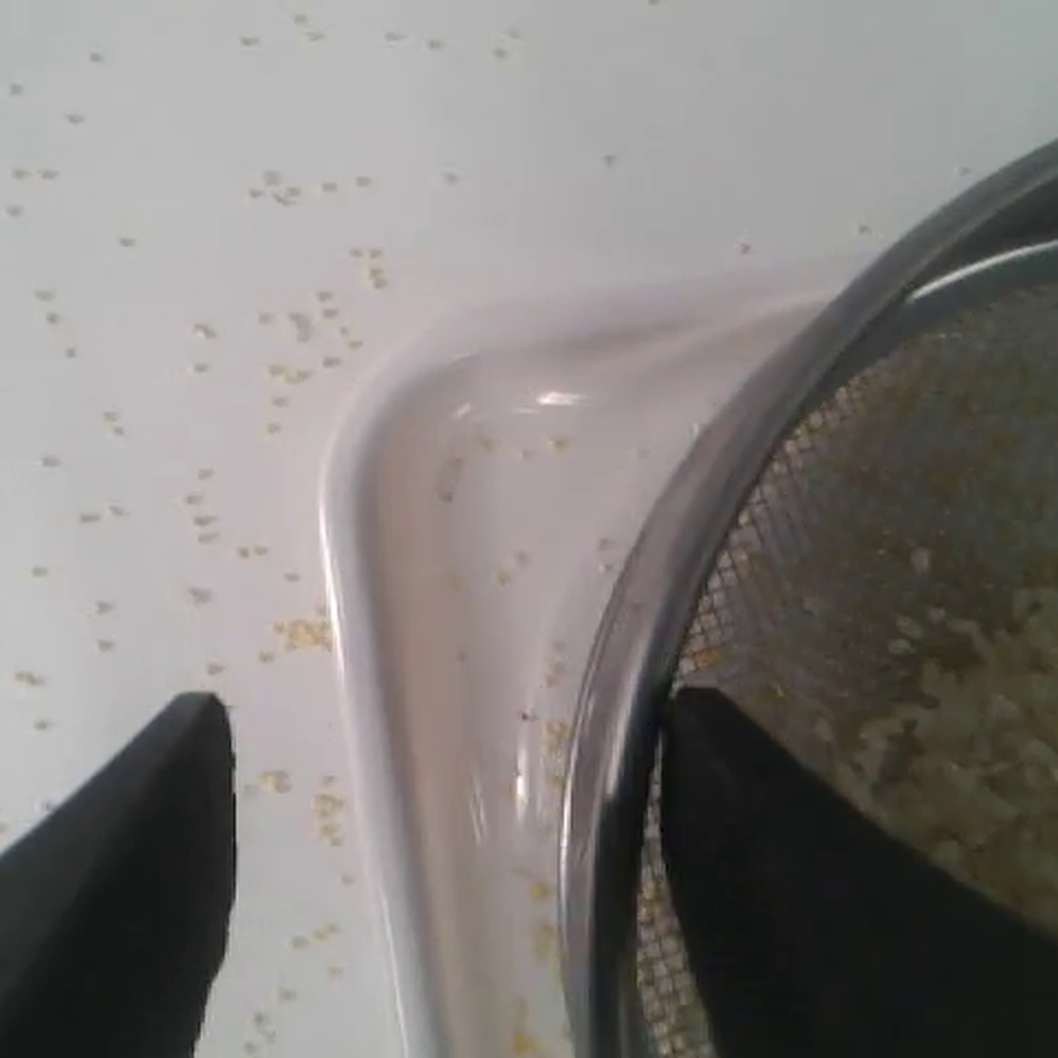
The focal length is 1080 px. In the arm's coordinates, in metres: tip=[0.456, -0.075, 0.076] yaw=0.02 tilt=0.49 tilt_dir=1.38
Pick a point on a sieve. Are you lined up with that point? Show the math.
Sieve: pixel (946, 419)
Going straight down, the gripper lands at: (403, 720)
Gap right in the image ~ 0.083 m
Gap up in the image ~ 0.047 m
Image right, in the arm's axes = (cos(yaw), sin(yaw)) = (cos(0.02), sin(0.02)) = (1.000, 0.020)
Image up, in the arm's axes = (-sin(yaw), cos(yaw)) = (-0.020, 1.000)
Move = gap right * image right + gap up * image up = 0.083 * (1.000, 0.020) + 0.047 * (-0.020, 1.000) = (0.082, 0.049) m
Goal = tip + move = (0.456, -0.075) + (0.082, 0.049) = (0.538, -0.026) m
Distance to move = sqrt(0.082**2 + 0.049**2) = 0.096 m
Lined up (within 0.02 m)? 0.096 >= 0.02, so no
